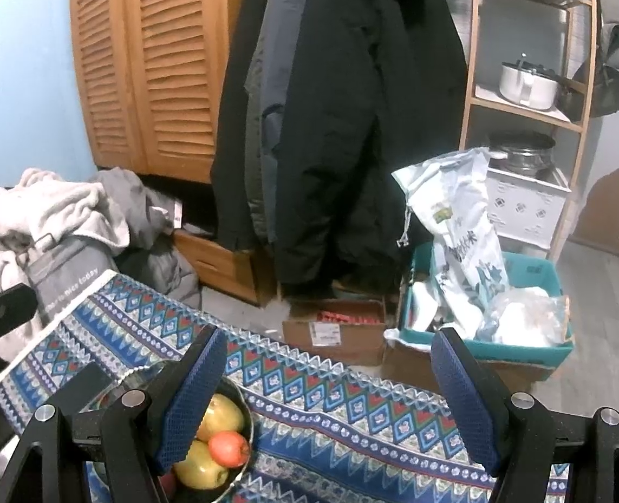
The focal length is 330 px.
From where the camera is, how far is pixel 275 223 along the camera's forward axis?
67.0 centimetres

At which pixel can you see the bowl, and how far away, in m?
(214, 495), 0.302 m

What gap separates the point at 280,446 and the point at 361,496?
0.122m

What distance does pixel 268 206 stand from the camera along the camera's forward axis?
0.676 metres

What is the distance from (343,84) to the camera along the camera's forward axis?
1.716ft

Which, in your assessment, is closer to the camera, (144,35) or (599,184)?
(144,35)

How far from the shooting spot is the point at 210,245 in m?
1.004

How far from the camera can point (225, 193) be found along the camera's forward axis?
2.414 feet

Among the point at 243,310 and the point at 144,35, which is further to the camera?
the point at 243,310

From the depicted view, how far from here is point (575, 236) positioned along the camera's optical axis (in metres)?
1.295

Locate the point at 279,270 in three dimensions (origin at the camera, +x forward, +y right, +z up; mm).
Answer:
(712, -65, -41)

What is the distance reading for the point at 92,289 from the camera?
0.604 metres

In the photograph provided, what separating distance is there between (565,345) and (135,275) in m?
1.091

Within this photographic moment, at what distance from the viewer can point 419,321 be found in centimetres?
60.6

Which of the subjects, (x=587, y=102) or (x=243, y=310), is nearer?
(x=587, y=102)

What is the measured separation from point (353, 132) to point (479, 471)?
1.866 feet

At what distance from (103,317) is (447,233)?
2.157 feet

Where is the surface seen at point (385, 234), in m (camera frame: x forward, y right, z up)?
(0.665, 0.153, 0.034)
